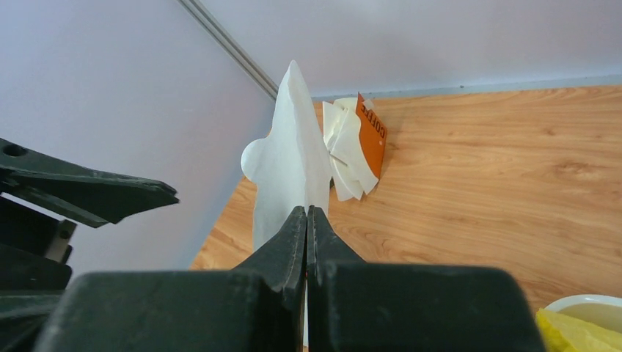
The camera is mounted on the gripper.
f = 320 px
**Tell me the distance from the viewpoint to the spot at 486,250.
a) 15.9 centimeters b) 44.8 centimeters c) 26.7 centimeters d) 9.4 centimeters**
b) 44.8 centimeters

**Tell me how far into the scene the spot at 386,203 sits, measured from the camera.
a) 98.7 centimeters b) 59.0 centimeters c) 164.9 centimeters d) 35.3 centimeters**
b) 59.0 centimeters

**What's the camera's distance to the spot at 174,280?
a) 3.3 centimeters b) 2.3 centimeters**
a) 3.3 centimeters

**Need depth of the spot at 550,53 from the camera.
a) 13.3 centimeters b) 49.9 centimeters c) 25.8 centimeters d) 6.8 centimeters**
b) 49.9 centimeters

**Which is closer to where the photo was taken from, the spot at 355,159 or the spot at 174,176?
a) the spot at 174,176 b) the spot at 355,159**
b) the spot at 355,159

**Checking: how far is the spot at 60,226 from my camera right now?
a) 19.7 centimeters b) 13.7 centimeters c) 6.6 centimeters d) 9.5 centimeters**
a) 19.7 centimeters

